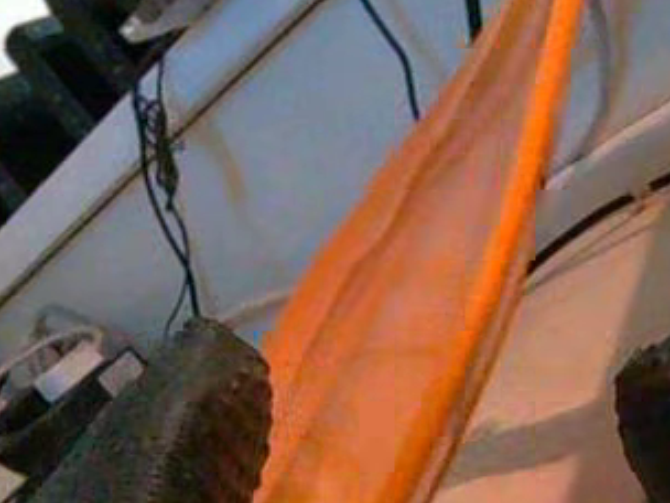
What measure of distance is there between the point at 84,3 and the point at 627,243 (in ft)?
1.365

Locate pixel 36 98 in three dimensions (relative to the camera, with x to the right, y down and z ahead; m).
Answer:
(-0.243, -0.124, 0.743)

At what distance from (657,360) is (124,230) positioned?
59.2 cm

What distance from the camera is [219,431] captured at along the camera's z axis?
84 millimetres

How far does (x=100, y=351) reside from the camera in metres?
0.657

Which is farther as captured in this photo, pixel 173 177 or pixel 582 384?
pixel 173 177

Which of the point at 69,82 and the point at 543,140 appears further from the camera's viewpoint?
the point at 69,82

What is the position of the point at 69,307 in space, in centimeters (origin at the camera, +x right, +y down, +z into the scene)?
(-21.5, 4.7, 73.4)

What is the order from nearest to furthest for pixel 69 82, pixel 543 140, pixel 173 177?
pixel 543 140
pixel 173 177
pixel 69 82

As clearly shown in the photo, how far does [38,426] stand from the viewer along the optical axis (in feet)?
2.071

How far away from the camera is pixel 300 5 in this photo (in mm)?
501

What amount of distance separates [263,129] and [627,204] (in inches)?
8.96

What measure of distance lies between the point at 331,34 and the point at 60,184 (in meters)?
0.257

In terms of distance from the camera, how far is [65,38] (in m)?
0.694

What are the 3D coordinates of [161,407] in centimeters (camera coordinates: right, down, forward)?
(-1.6, 1.4, 8.2)

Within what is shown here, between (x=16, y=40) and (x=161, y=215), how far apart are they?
18.8 centimetres

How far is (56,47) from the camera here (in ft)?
2.256

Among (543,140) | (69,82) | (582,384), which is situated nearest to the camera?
(543,140)

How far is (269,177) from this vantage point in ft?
1.869

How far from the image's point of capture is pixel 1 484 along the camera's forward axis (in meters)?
0.627

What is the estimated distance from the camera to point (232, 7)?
51.6 cm

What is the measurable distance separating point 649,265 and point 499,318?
12.10 inches
